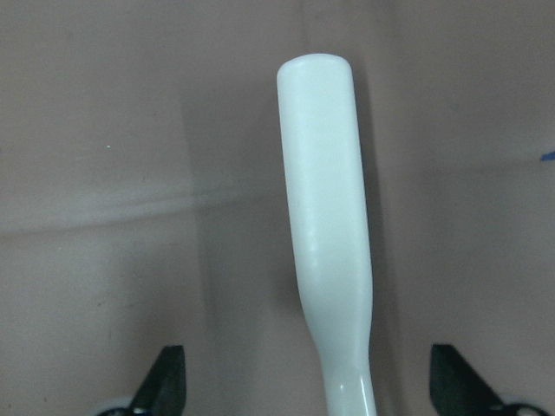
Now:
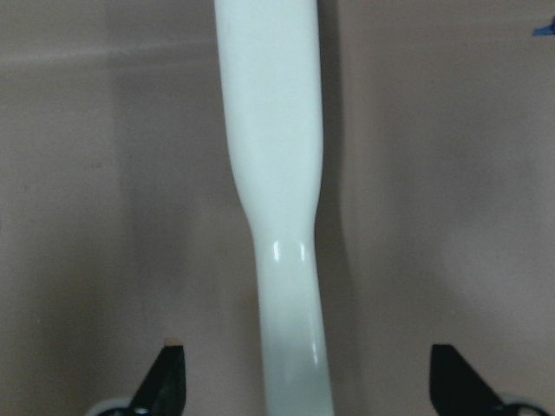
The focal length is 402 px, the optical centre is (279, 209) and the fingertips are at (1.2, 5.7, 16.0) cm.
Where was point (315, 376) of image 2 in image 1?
out of view
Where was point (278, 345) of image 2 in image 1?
out of view
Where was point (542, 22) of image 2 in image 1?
[548, 149]
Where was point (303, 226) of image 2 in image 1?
[361, 358]
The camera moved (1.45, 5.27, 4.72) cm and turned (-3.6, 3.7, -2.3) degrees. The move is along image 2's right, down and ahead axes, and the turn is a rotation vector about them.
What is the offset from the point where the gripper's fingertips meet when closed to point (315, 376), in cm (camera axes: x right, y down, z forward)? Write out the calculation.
Same point in image 1: out of view, so can't triangulate
Depth ≈ 15.5 cm
Right of the camera = (x - centre x) · depth / focal length = (315 - 279) · 15.5 / 402 = 1.4 cm
Down from the camera = (y - centre y) · depth / focal length = (376 - 209) · 15.5 / 402 = 6.4 cm
Offset = (right, down, depth) - fingertips = (1.4, 6.4, 15.5) - (1.2, 5.7, 16.0) = (0.2, 0.7, -0.5) cm
Would the fingertips close on that exact spot? yes
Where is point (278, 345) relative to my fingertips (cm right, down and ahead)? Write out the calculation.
Same point in image 1: out of view, so can't triangulate
Depth ≈ 15.4 cm
Right of the camera = (x - centre x) · depth / focal length = (278 - 279) · 15.4 / 402 = 0.0 cm
Down from the camera = (y - centre y) · depth / focal length = (345 - 209) · 15.4 / 402 = 5.2 cm
Offset = (right, down, depth) - fingertips = (0.0, 5.2, 15.4) - (1.2, 5.7, 16.0) = (-1.2, -0.5, -0.6) cm
Would the fingertips close on that exact spot? yes
